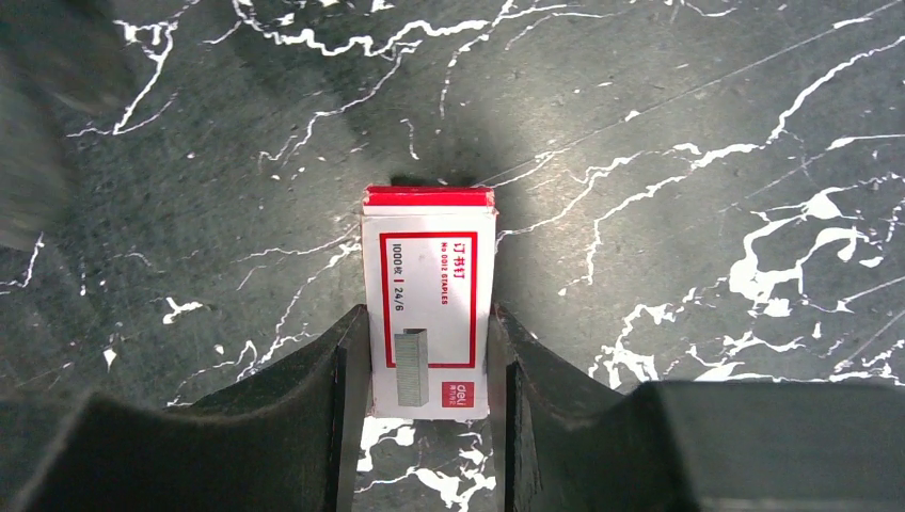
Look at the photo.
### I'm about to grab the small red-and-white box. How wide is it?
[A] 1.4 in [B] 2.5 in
A

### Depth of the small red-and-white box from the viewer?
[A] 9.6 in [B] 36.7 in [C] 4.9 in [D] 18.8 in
C

